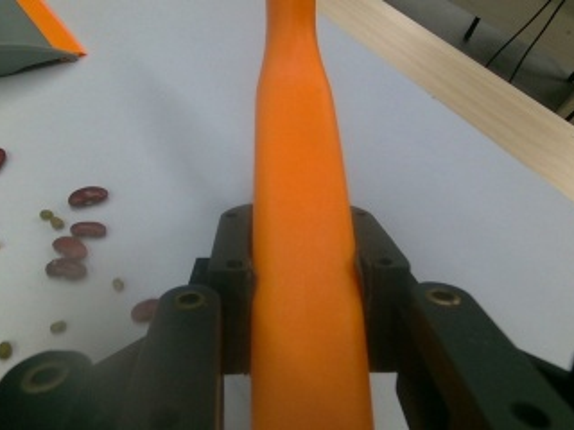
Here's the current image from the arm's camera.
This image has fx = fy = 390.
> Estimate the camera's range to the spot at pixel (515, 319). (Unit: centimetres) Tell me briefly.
17.7 cm.
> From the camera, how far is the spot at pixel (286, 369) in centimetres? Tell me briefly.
Close to 7.2 cm.
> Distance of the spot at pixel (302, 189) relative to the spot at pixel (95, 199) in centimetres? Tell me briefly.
roughly 12.2 cm
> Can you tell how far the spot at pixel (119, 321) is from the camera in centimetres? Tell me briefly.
Approximately 14.3 cm.
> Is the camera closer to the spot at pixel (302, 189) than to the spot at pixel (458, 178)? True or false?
True.
